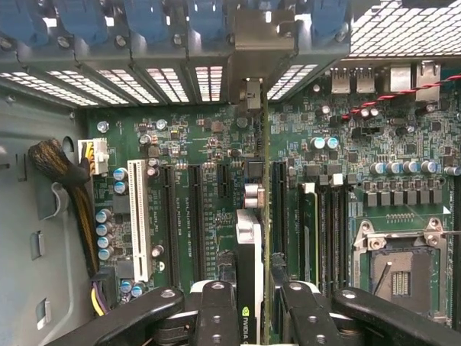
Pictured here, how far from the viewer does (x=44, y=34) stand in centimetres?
10.2

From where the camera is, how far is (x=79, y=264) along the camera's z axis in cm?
20.8

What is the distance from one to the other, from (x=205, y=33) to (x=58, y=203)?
135 millimetres

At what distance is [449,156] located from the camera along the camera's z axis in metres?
0.230

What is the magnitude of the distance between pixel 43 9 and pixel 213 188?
5.82 inches

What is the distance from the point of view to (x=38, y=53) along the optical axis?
10.8 cm

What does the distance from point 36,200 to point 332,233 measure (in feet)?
0.644

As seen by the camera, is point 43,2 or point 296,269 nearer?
point 43,2

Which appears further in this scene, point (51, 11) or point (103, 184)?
point (103, 184)

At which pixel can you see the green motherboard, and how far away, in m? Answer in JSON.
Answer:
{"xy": [211, 146], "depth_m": 0.221}

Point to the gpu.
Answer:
[249, 250]

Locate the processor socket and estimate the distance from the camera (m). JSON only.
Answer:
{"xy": [402, 268], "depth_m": 0.232}

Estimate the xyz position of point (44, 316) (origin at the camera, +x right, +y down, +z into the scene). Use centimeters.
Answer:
(-10.3, 8.0, 16.6)

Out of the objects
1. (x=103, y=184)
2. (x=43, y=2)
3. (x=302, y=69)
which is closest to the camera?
(x=43, y=2)

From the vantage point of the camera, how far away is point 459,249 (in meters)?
0.231

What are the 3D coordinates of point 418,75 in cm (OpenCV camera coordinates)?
(12.4, -6.5, 19.6)

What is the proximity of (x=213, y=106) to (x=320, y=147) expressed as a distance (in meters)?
0.083

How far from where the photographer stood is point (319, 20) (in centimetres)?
10.1

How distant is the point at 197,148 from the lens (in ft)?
0.724

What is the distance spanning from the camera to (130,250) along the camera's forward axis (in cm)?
22.3
